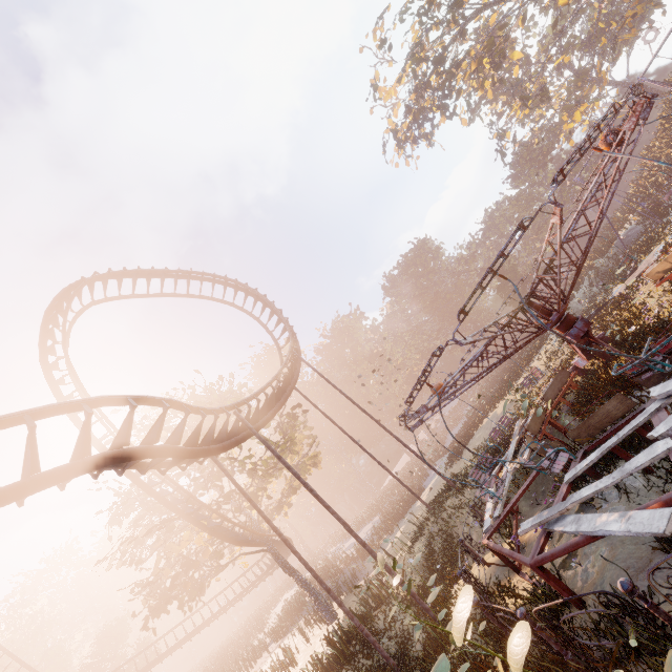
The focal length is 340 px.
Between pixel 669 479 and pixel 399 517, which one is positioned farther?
pixel 399 517

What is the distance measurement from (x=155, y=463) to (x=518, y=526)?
1153cm

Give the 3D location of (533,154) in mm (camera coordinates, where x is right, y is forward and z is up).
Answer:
(31368, 53250, 28705)

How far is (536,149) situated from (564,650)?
62009 mm

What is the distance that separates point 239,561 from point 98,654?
4460 cm

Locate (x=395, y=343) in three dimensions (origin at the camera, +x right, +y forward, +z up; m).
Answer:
(13.67, 77.44, -1.81)

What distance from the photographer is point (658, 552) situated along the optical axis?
5.12 m

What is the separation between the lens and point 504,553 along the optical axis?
7.09 m

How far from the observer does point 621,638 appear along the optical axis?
12.7 ft

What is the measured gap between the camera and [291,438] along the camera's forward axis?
85.0ft

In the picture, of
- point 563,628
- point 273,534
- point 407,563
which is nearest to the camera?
point 563,628

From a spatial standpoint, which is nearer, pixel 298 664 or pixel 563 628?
pixel 563 628

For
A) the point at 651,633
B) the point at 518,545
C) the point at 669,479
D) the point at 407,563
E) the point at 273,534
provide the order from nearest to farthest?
the point at 651,633, the point at 669,479, the point at 518,545, the point at 407,563, the point at 273,534

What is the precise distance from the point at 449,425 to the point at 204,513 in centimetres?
4748

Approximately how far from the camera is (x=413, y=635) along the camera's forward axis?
438 inches

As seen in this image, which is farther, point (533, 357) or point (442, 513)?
point (533, 357)

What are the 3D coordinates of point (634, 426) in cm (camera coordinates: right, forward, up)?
(511, 575, -155)

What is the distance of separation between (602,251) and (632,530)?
111 ft

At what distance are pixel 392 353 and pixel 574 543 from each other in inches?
2687

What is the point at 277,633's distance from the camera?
26.6 m

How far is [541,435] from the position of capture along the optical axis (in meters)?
10.5

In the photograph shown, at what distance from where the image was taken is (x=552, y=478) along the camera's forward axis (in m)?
10.4

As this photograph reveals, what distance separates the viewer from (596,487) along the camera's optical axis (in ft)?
17.4
